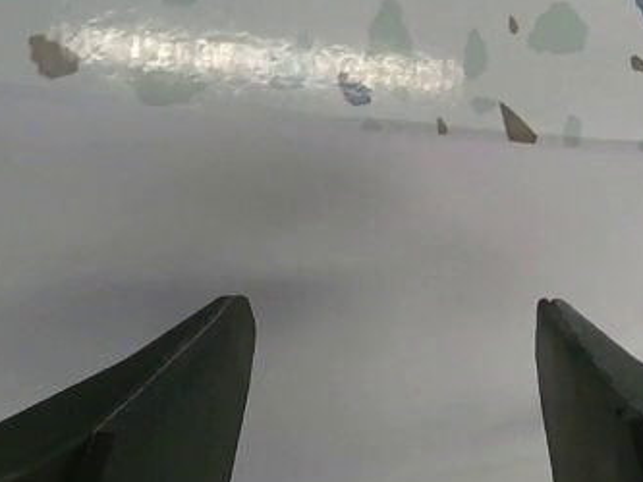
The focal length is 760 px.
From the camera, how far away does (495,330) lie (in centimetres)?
22.8

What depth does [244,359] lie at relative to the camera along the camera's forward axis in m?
0.145

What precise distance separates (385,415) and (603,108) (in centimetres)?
11.7

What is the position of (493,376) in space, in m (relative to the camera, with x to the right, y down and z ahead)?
(0.053, 0.042, 0.231)

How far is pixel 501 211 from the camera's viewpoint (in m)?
0.222

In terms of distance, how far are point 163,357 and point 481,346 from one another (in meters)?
0.136

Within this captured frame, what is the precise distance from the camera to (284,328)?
0.206 meters

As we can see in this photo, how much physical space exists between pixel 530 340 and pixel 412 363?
0.041 meters

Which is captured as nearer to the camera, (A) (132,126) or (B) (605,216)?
(A) (132,126)

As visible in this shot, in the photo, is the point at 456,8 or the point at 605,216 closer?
the point at 456,8

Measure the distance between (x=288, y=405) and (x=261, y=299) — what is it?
0.031m

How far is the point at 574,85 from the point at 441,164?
0.052 m

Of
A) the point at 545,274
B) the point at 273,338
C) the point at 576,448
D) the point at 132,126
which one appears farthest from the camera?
the point at 545,274

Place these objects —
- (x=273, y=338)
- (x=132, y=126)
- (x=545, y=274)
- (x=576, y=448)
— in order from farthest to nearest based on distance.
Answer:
(x=545, y=274), (x=273, y=338), (x=132, y=126), (x=576, y=448)

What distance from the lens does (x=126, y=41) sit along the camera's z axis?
182 mm

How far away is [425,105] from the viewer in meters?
0.209

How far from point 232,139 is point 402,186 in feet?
0.161

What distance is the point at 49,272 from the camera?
0.185 m

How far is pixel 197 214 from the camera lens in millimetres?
194

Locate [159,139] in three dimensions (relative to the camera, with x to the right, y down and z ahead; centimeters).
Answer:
(-3.9, -2.5, 18.8)

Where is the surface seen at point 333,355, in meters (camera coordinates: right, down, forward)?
(0.004, 0.031, 0.212)

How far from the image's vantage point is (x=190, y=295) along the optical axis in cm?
19.6

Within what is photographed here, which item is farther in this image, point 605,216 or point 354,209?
point 605,216
